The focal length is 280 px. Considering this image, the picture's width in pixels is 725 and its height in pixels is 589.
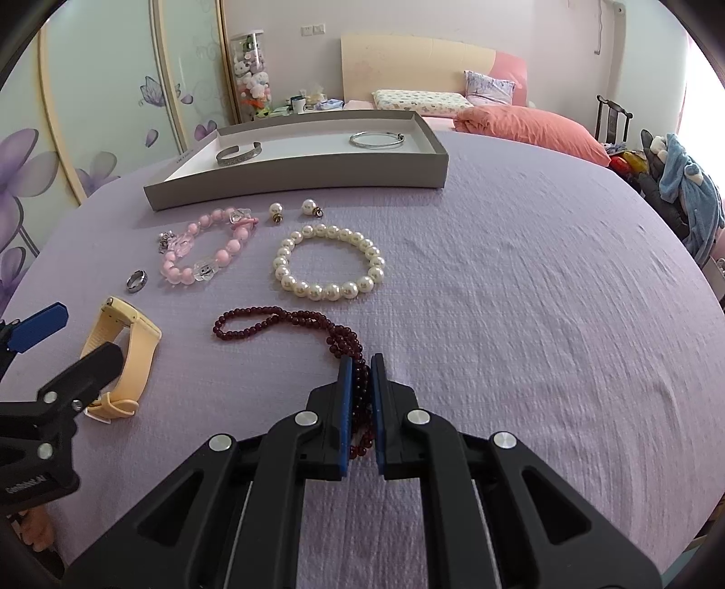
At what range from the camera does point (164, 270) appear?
17.0 centimetres

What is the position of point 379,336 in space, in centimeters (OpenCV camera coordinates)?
(0.9, 2.1, 14.0)

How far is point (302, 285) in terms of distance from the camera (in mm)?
157

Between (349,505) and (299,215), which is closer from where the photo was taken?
(349,505)

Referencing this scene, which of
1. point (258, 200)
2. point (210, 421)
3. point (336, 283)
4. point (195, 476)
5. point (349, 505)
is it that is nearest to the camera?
point (195, 476)

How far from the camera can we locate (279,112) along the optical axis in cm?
156.3

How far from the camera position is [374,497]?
9.0 centimetres

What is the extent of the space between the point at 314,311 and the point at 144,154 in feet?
4.65

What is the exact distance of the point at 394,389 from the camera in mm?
89

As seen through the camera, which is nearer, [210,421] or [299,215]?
[210,421]

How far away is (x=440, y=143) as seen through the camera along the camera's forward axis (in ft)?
0.77

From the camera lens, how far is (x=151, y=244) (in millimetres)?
208

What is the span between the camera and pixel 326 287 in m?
0.15

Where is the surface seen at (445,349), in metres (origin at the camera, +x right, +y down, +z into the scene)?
(0.041, 0.027, 0.134)

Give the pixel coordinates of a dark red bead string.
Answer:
(290, 320)

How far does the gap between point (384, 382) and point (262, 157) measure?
0.33 metres

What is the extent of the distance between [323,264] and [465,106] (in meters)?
1.83

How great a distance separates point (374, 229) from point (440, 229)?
0.05m
